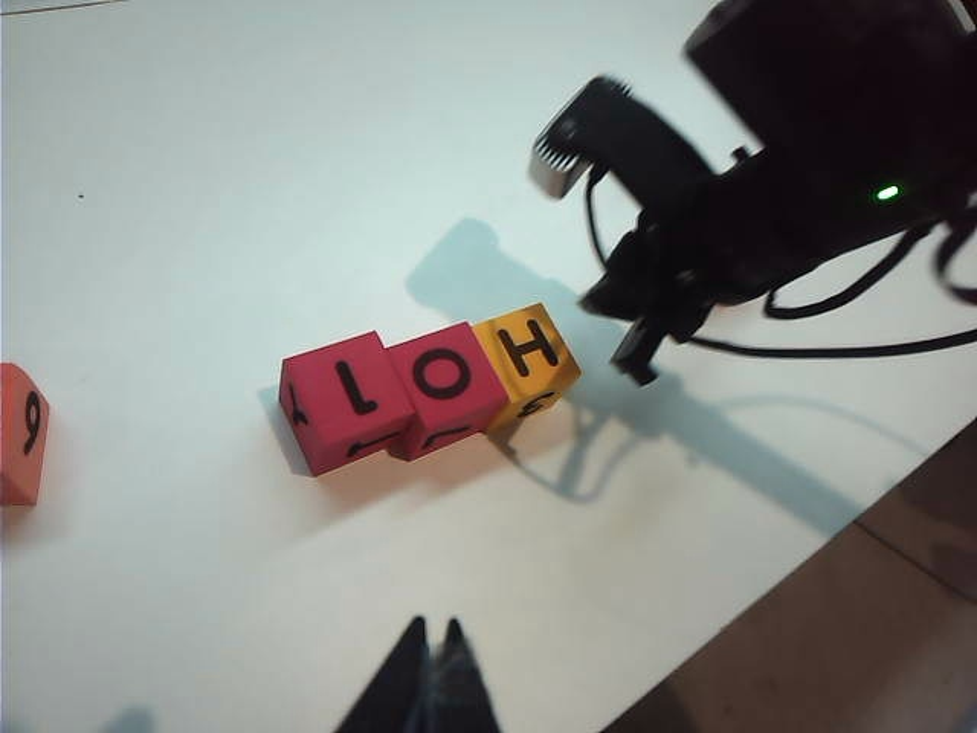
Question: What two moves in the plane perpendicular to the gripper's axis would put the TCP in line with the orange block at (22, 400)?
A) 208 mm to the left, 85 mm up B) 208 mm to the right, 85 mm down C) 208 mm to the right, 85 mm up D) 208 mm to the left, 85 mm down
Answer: D

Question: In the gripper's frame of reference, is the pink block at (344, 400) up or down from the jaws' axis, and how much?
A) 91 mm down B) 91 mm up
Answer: A

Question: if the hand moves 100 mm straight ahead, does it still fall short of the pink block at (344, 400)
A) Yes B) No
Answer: A

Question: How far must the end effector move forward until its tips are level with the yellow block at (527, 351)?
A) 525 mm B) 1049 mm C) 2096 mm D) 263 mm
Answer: D

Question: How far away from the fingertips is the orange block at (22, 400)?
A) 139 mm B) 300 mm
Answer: B

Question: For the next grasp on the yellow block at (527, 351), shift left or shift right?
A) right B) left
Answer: A

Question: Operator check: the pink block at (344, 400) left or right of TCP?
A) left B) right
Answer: A

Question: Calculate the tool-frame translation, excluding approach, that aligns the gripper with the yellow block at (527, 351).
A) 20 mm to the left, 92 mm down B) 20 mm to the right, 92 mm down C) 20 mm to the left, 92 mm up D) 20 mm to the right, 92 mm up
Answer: B

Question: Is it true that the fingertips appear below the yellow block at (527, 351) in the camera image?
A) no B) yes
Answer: B

